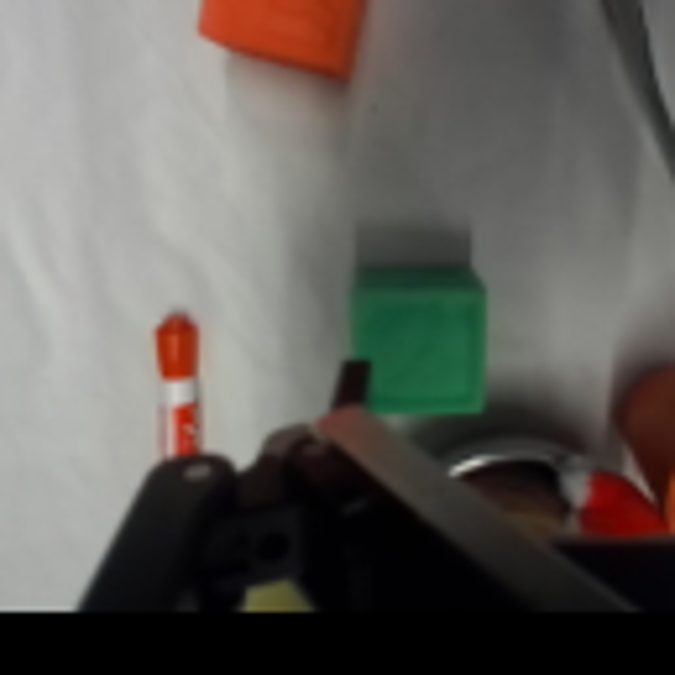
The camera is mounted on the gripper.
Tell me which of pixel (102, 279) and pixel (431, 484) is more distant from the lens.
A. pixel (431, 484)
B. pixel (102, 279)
B
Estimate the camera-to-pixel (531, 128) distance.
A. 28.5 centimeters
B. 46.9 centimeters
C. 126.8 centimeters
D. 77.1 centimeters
A
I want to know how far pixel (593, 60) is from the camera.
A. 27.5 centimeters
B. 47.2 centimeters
A
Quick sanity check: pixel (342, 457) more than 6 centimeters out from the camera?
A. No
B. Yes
B
